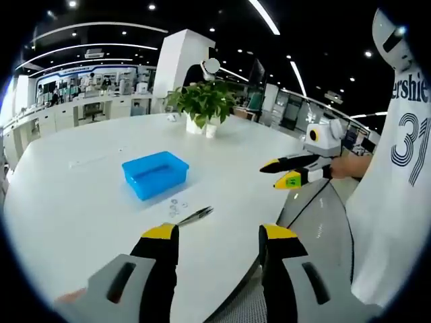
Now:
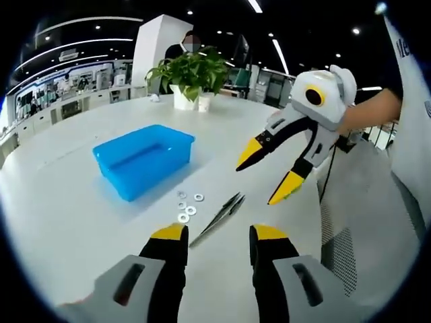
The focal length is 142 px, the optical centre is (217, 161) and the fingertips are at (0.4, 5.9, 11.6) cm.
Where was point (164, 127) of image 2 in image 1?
[171, 154]
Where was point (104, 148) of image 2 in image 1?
[129, 164]
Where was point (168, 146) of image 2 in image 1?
[172, 169]
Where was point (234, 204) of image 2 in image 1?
[203, 212]
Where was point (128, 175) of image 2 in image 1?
[144, 184]
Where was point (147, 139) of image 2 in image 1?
[159, 161]
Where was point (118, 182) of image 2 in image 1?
[137, 187]
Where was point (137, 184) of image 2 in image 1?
[150, 190]
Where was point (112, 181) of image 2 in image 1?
[133, 186]
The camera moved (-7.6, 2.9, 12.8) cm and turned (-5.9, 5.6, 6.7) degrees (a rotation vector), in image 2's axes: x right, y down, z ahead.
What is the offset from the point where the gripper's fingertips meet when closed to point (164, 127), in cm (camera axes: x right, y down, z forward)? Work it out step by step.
In image 1: (171, 154)
Lens distortion: too large to triangulate
Depth by eye ≈ 29.5 cm
Right of the camera ≈ -11.8 cm
Down from the camera ≈ -7.6 cm
Offset = (right, down, depth) - fingertips = (-11.8, -7.6, 29.5) - (0.4, 5.9, 11.6) = (-12.2, -13.5, 17.9) cm
Between the fingers? no
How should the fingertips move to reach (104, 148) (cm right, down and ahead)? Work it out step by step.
In image 1: (129, 164)
Lens distortion: too large to triangulate
Depth by eye ≈ 19.9 cm
Right of the camera ≈ -20.9 cm
Down from the camera ≈ -2.5 cm
Offset = (right, down, depth) - fingertips = (-20.9, -2.5, 19.9) - (0.4, 5.9, 11.6) = (-21.3, -8.4, 8.3) cm
Between the fingers? no
